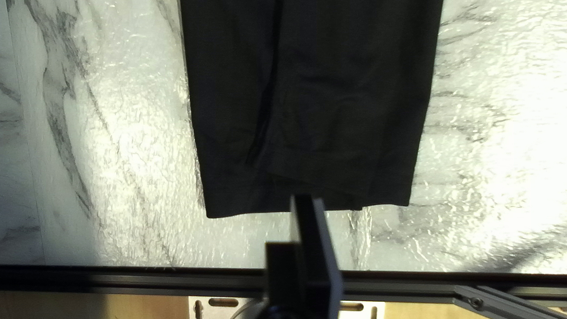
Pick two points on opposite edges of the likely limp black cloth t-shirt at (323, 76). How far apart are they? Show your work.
Actual size ≈ 19.6 cm
Endpoints: (188, 76), (431, 76)
Size in the image = 431 - 188 = 243 px
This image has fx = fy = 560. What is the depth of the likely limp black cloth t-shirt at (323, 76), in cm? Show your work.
Distance from the camera = focal length * actual size / size in the image = 560 * 19.6 / 243 = 45.2 cm
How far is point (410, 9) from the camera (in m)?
0.429
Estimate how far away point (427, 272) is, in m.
0.505
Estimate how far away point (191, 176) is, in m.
0.494
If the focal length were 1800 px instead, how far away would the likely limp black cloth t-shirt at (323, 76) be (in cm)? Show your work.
Distance from the camera = focal length * actual size / size in the image = 1800 * 19.6 / 243 = 145.2 cm
